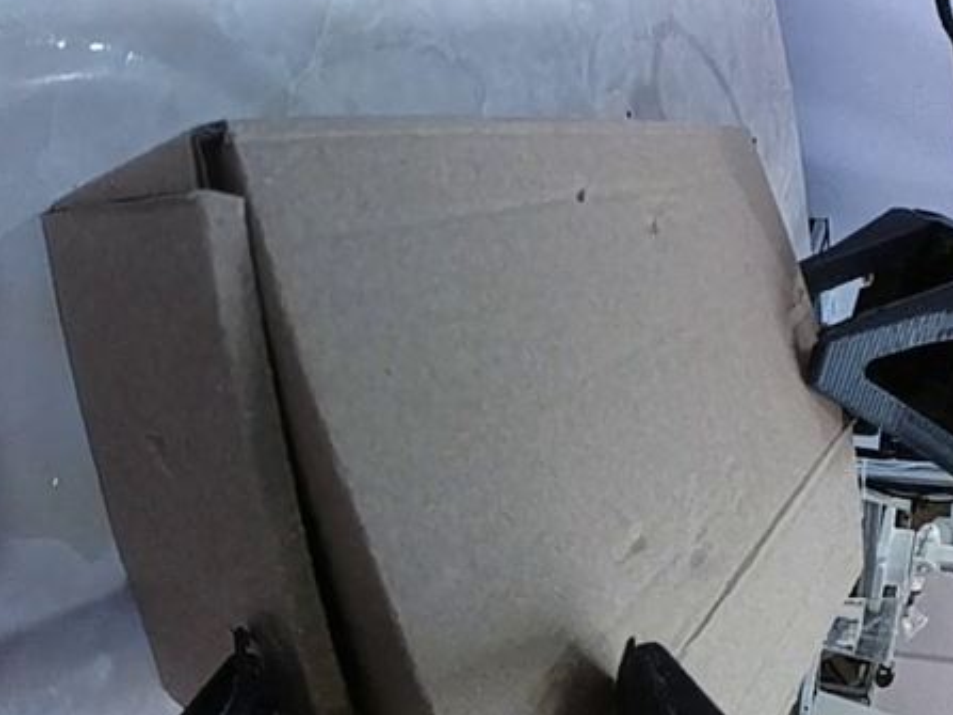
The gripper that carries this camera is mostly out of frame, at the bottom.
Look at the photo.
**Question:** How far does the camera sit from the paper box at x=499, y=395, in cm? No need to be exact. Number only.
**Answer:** 10

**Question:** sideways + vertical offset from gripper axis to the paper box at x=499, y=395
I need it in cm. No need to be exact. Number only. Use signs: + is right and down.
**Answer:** (+1, -3)

